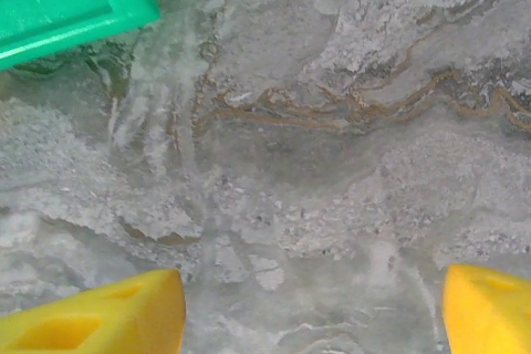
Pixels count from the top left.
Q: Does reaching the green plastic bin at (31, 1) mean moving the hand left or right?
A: Left.
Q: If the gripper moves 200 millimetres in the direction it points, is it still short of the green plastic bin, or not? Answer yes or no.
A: No.
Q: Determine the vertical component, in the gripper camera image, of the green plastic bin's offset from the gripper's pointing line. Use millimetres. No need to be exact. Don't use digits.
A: Up by forty-three millimetres.
